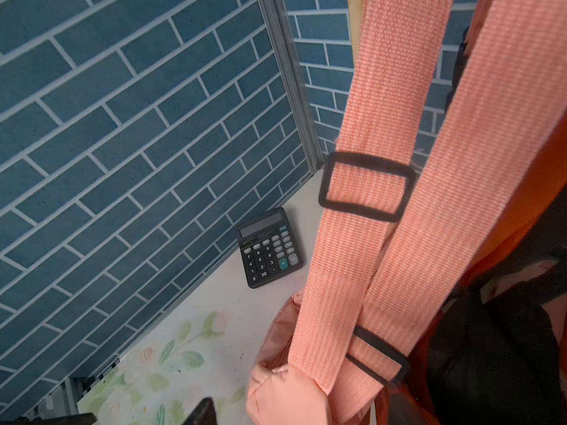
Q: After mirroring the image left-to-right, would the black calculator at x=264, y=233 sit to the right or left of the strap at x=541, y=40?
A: right
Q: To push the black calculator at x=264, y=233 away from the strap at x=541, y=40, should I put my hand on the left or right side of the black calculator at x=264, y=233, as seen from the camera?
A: right
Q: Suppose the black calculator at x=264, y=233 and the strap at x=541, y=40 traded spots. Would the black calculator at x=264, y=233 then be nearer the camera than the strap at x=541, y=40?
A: yes
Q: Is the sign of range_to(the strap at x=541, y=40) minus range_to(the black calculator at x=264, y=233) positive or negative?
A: negative
